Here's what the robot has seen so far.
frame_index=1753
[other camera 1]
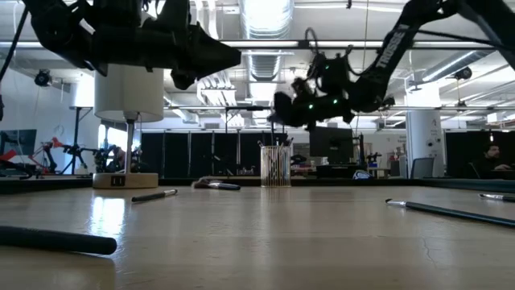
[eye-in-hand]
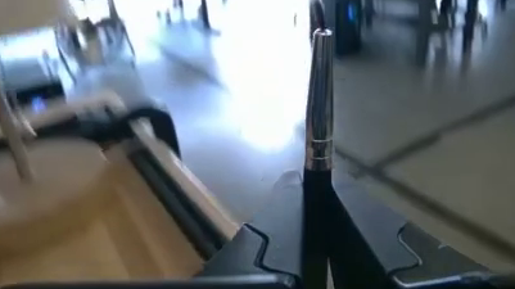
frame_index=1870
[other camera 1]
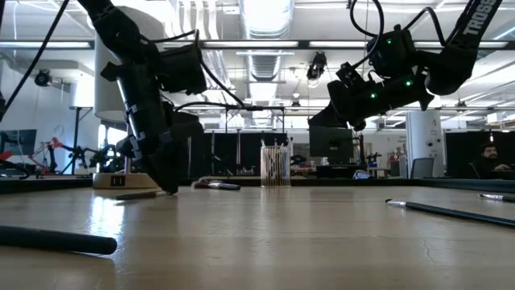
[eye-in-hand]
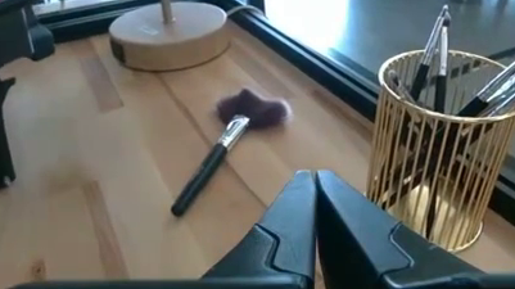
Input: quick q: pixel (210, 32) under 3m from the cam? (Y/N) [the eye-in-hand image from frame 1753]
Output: N.
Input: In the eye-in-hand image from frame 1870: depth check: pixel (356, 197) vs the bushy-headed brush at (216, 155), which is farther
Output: That would be the bushy-headed brush at (216, 155).
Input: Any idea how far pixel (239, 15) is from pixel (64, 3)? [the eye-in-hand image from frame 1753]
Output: Somewhere around 4.55m.
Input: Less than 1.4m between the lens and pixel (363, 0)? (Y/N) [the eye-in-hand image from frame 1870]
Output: N.
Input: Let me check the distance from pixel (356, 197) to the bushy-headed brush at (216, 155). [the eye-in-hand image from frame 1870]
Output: Approximately 0.25m.
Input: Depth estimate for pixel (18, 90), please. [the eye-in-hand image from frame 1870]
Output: Close to 0.45m.
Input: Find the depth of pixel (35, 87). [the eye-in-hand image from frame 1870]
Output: The camera is 0.45m from pixel (35, 87).
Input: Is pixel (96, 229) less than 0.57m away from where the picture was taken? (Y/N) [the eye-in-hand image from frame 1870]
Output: Y.
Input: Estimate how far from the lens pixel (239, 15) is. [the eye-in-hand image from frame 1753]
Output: Estimated at 4.67m.
